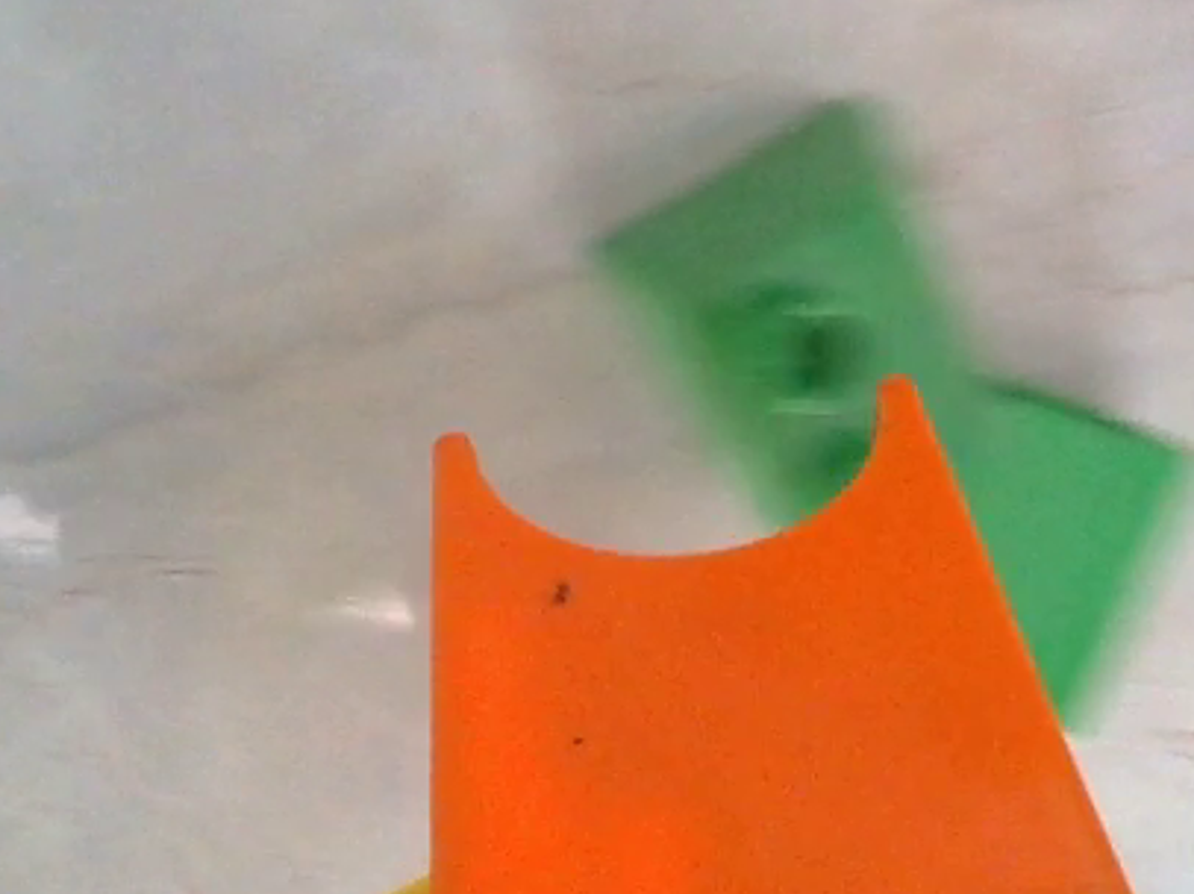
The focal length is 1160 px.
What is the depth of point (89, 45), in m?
0.094
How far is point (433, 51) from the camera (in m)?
0.104
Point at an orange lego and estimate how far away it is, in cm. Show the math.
Position in the image: (777, 886)
Edge pixels: (433, 788), (1083, 788)
Size in pixels = 1083 - 433 = 650 px
True size ≈ 3.6 cm
Depth = focal length · true size / size in pixels = 1160 · 3.6 / 650 = 6.4 cm
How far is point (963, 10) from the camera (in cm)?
12.1
